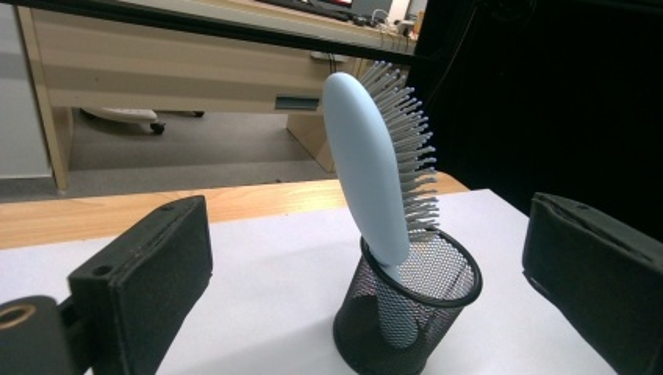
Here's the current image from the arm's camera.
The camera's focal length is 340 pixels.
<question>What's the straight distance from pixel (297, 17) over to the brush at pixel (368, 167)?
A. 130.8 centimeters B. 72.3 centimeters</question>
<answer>A</answer>
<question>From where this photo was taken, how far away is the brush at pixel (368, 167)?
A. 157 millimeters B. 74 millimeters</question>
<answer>A</answer>
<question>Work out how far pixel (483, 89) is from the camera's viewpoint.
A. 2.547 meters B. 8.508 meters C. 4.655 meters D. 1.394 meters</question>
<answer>D</answer>
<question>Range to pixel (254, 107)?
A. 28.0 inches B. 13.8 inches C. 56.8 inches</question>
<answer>C</answer>
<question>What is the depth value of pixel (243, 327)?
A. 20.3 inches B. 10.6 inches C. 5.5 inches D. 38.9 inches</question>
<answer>B</answer>
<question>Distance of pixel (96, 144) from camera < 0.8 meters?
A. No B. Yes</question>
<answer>A</answer>
